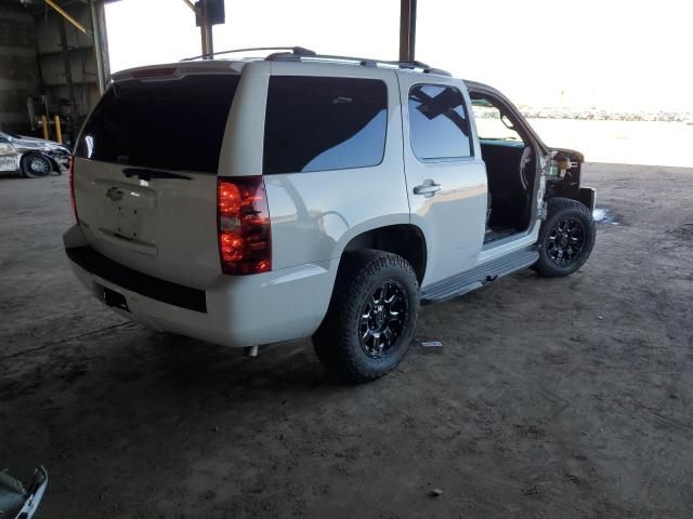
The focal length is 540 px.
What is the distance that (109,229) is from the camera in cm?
295

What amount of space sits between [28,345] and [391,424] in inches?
102

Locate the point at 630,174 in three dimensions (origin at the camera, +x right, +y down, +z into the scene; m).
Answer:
(6.70, -2.00, 12.73)

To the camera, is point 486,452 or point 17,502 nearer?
point 17,502

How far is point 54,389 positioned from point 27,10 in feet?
71.0

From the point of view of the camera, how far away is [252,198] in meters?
2.38

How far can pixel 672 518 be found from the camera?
2.18m

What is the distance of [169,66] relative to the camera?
2771 mm

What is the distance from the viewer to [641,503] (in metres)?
2.27

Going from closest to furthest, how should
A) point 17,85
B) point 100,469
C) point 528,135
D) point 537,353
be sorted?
point 100,469 < point 537,353 < point 528,135 < point 17,85

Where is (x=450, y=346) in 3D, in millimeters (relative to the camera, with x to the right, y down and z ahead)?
(728, 607, 3764)

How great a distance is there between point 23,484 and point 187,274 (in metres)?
1.11

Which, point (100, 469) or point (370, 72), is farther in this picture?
point (370, 72)

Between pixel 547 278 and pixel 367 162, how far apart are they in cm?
303

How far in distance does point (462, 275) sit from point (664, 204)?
272 inches

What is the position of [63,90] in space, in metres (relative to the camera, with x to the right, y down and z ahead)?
(-10.47, -6.26, 19.97)

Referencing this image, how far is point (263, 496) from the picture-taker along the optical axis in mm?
2305

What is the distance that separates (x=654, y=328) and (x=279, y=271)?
10.1 feet

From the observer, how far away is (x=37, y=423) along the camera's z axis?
281 cm

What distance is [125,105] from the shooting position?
2.97 meters

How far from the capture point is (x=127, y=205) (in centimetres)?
277

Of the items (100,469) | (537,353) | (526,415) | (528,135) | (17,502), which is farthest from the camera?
(528,135)

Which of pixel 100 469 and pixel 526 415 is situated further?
pixel 526 415
